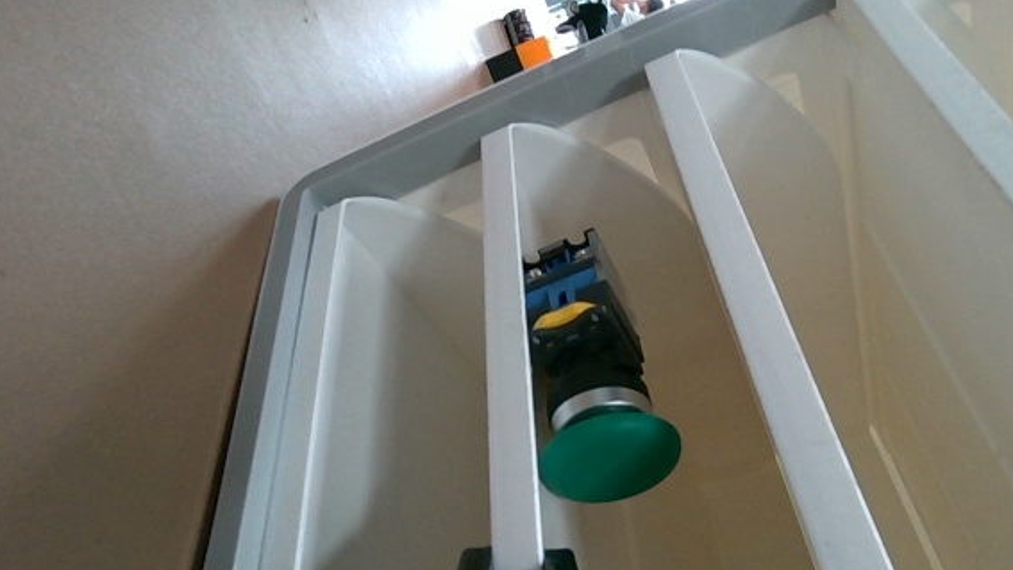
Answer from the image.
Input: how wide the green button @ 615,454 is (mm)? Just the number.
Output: 36
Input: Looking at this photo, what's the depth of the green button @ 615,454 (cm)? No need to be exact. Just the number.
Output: 17
